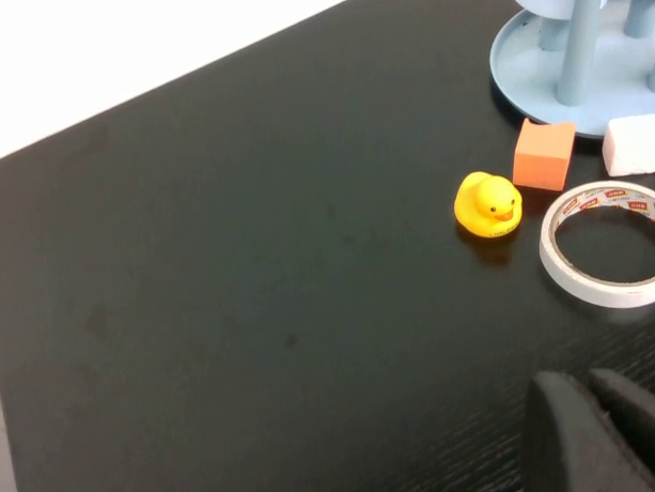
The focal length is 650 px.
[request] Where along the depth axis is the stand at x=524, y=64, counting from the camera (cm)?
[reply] 55.1 centimeters.
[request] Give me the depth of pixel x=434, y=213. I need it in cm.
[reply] 47.8 centimeters.
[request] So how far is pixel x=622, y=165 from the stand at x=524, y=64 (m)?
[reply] 0.135 meters.
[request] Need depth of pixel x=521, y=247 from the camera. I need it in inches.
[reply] 17.7 inches.
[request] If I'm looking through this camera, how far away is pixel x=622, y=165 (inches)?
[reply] 18.3 inches.
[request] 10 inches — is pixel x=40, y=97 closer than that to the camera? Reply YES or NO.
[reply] NO.
